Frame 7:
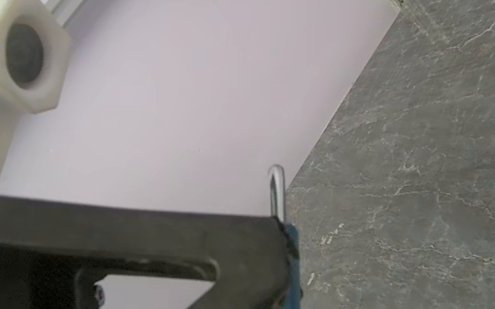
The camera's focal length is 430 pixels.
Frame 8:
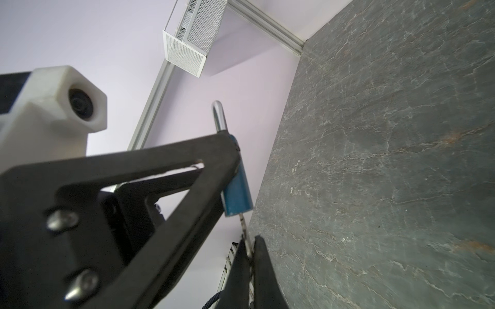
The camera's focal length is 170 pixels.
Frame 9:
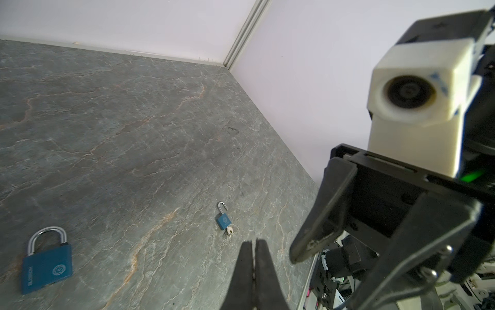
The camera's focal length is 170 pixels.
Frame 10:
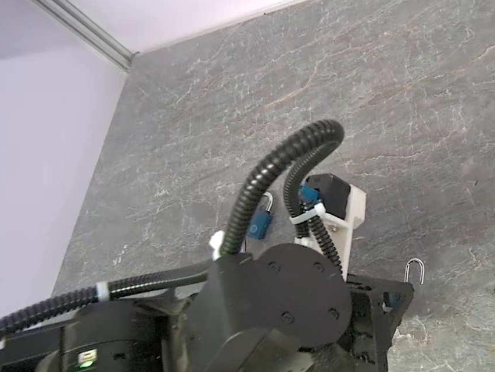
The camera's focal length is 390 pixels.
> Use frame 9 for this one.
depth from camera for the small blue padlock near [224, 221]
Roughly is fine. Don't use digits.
thirty-six centimetres
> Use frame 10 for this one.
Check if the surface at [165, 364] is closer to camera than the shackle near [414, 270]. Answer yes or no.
yes
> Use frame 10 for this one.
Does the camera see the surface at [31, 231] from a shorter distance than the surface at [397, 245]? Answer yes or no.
no
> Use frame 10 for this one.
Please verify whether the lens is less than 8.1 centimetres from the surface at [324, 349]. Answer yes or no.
no
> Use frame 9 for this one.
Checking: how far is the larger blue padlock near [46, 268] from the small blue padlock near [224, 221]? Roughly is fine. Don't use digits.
twenty-four centimetres
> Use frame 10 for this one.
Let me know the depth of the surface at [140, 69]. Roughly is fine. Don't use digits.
ninety-five centimetres
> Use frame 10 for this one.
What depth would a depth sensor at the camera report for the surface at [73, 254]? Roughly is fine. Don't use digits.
eighty-two centimetres
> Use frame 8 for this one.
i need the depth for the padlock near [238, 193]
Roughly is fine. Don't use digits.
eight centimetres
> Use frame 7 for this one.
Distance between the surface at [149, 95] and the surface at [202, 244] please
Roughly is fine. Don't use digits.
fifty-six centimetres
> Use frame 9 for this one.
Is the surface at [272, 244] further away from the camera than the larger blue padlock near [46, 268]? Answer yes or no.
yes
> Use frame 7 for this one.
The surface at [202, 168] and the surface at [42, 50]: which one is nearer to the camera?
the surface at [42, 50]
